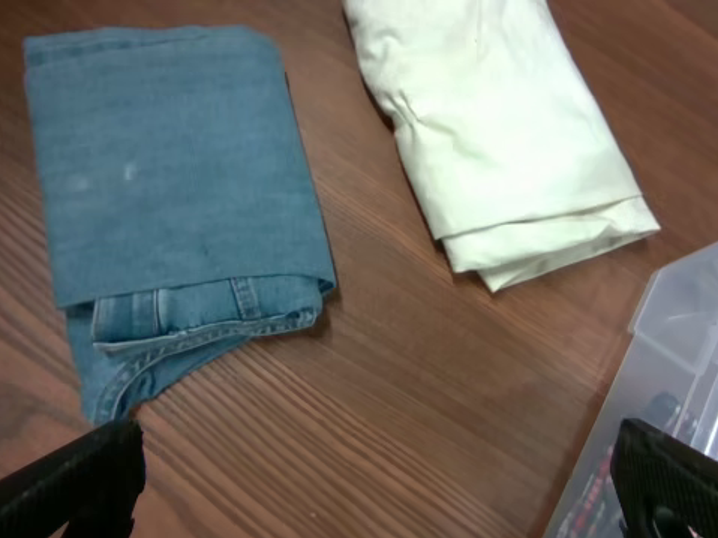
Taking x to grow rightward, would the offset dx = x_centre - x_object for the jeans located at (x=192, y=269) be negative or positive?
Positive.
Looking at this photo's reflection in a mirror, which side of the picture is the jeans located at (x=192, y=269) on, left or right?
Right.
